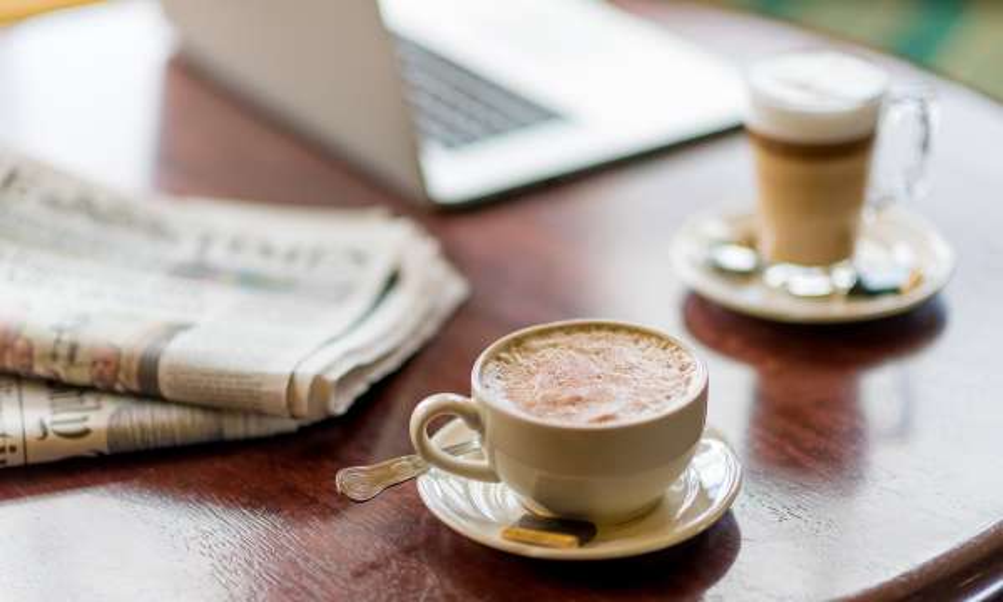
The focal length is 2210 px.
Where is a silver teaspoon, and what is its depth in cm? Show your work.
Pixel: (388, 474)
Opposite edges: (338, 489), (478, 443)
Apparent size = √((478 − 338)² + (489 − 443)²) = 147 px
Actual size ≈ 6.8 cm
Depth = focal length × actual size ÷ apparent size = 2210 × 6.8 ÷ 147 = 102.2 cm
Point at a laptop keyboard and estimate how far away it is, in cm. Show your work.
Pixel: (460, 101)
Opposite edges: (403, 76), (559, 117)
Apparent size = √((559 − 403)² + (117 − 76)²) = 161 px
Actual size ≈ 10.6 cm
Depth = focal length × actual size ÷ apparent size = 2210 × 10.6 ÷ 161 = 145.5 cm
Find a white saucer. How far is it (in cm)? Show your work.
Pixel: (609, 540)
Opposite edges: (428, 507), (733, 500)
Apparent size = √((733 − 428)² + (507 − 500)²) = 305 px
Actual size ≈ 13.4 cm
Depth = focal length × actual size ÷ apparent size = 2210 × 13.4 ÷ 305 = 97.1 cm
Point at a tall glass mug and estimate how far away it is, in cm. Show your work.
Pixel: (826, 161)
Opposite edges: (801, 295), (846, 56)
Apparent size = √((846 − 801)² + (295 − 56)²) = 243 px
Actual size ≈ 13.1 cm
Depth = focal length × actual size ÷ apparent size = 2210 × 13.1 ÷ 243 = 119.1 cm
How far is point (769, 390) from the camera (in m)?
1.09
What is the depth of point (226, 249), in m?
1.24
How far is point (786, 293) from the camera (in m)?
1.18
